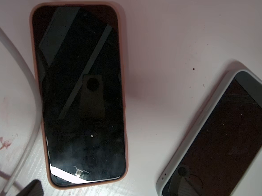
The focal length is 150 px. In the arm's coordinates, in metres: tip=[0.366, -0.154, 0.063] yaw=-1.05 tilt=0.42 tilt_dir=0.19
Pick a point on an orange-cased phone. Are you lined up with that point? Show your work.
Orange-cased phone: at (82, 98)
Going straight down, the gripper lands at: (104, 155)
Error right in the picture ≈ -0.019 m
Error up in the picture ≈ 0.050 m
Picture right, in the arm's axes = (cos(yaw), sin(yaw)) = (cos(-1.05), sin(-1.05)) = (0.498, -0.867)
Picture up, in the arm's axes = (-sin(yaw), cos(yaw)) = (0.867, 0.498)
Move = error right * picture right + error up * picture up = -0.019 * (0.498, -0.867) + 0.050 * (0.867, 0.498) = (0.034, 0.041) m
Target = tip + move = (0.366, -0.154) + (0.034, 0.041) = (0.400, -0.113) m
Length of the move = sqrt(0.034^2 + 0.041^2) = 0.053 m
Lined up (within 0.02 m)? 0.053 >= 0.02, so no
